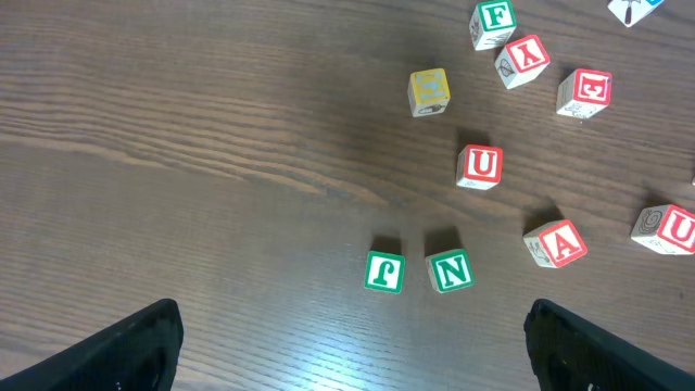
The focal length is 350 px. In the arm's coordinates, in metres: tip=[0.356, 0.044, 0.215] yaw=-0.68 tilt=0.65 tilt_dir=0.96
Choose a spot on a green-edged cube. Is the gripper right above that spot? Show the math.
Green-edged cube: pixel (384, 273)
Where the gripper would land: (360, 282)
Gap right in the image ~ 0.020 m
Gap up in the image ~ 0.009 m
Image right, in the arm's axes = (cos(yaw), sin(yaw)) = (cos(-0.68), sin(-0.68)) = (0.778, -0.629)
Image up, in the arm's axes = (-sin(yaw), cos(yaw)) = (0.629, 0.778)
Move = gap right * image right + gap up * image up = 0.020 * (0.778, -0.629) + 0.009 * (0.629, 0.778) = (0.021, -0.006) m
New position = tip + move = (0.356, 0.044) + (0.021, -0.006) = (0.377, 0.038) m
Length of the move = sqrt(0.021**2 + (-0.006)**2) = 0.022 m
Lined up (within 0.02 m)? 0.022 >= 0.02, so no
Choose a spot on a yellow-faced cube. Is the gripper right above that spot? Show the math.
Yellow-faced cube: pixel (428, 86)
Where the gripper would land: (360, 282)
Gap right in the image ~ 0.059 m
Gap up in the image ~ 0.170 m
Image right, in the arm's axes = (cos(yaw), sin(yaw)) = (cos(-0.68), sin(-0.68)) = (0.778, -0.629)
Image up, in the arm's axes = (-sin(yaw), cos(yaw)) = (0.629, 0.778)
Move = gap right * image right + gap up * image up = 0.059 * (0.778, -0.629) + 0.170 * (0.629, 0.778) = (0.153, 0.095) m
New position = tip + move = (0.356, 0.044) + (0.153, 0.095) = (0.509, 0.139) m
Length of the move = sqrt(0.153**2 + 0.095**2) = 0.180 m
Lined up (within 0.02 m)? 0.180 >= 0.02, so no
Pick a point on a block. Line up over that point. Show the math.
Block: pixel (665, 226)
Where the gripper would land: (360, 282)
Gap right in the image ~ 0.242 m
Gap up in the image ~ 0.046 m
Image right, in the arm's axes = (cos(yaw), sin(yaw)) = (cos(-0.68), sin(-0.68)) = (0.778, -0.629)
Image up, in the arm's axes = (-sin(yaw), cos(yaw)) = (0.629, 0.778)
Move = gap right * image right + gap up * image up = 0.242 * (0.778, -0.629) + 0.046 * (0.629, 0.778) = (0.217, -0.116) m
New position = tip + move = (0.356, 0.044) + (0.217, -0.116) = (0.573, -0.072) m
Length of the move = sqrt(0.217**2 + (-0.116)**2) = 0.246 m
Lined up to begin with (within 0.02 m)? 0.246 >= 0.02, so no
